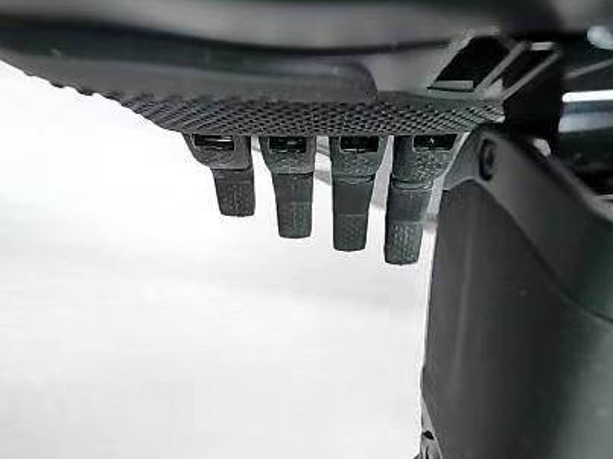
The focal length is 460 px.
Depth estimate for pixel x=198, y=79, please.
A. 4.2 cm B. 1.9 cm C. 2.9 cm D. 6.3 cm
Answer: D.
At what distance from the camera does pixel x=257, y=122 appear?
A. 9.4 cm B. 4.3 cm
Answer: A.
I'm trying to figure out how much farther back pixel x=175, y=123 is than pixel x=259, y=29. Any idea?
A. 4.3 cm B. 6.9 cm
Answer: A.
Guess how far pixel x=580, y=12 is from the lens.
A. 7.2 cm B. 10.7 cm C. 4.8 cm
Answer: C.
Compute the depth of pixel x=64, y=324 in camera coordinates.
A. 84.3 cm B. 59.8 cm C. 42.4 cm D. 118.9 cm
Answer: B.
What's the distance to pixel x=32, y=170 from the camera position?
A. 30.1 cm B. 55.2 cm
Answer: B.
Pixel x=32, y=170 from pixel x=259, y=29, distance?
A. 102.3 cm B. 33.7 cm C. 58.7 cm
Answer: C.
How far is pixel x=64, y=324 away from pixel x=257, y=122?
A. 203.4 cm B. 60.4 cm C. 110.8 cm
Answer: B.
